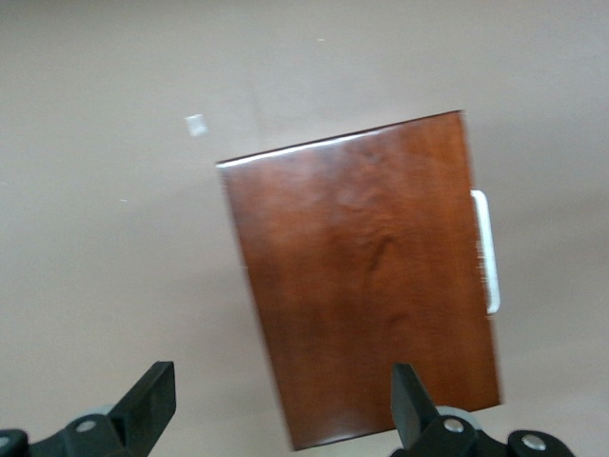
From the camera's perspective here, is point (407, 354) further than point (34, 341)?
No

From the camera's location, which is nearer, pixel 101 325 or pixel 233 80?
pixel 233 80

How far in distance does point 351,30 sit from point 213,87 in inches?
8.90

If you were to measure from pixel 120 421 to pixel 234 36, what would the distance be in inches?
22.19

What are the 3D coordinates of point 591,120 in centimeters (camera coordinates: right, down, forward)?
(45.7, -18.0, 58.8)

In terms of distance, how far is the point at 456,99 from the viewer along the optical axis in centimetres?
57.7

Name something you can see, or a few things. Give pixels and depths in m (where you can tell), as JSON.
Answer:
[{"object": "handle", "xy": [485, 249]}, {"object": "box", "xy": [366, 276], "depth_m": 0.399}]

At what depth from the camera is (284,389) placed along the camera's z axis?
1.363 ft

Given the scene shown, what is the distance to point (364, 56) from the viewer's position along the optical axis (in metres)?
0.56

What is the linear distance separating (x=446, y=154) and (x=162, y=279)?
0.47 metres

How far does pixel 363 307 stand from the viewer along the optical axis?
0.40 meters

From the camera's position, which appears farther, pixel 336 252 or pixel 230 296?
pixel 230 296

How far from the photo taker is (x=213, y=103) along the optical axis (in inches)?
22.22

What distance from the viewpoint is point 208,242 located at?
0.60 metres

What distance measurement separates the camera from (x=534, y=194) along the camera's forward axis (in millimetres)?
605

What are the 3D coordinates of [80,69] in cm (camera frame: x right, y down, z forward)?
(-34.1, -24.6, 54.9)

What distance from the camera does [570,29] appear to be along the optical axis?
566 mm

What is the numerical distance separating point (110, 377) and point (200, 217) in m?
0.32
